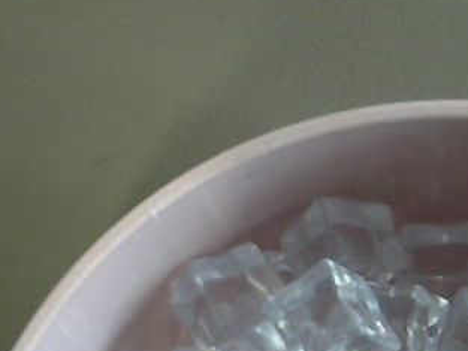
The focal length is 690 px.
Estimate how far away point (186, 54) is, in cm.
24.0
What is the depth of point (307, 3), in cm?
23.6
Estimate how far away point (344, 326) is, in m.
0.172
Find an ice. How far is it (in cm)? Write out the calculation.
Position in the image: (347, 232)
Edge pixels: (283, 233), (399, 242)
Size in pixels = sqrt((399 - 283)^2 + (242 - 233)^2) = 116 px
Actual size ≈ 3.1 cm
Depth = focal length * actual size / size in pixels = 690 * 3.1 / 116 = 18.4 cm
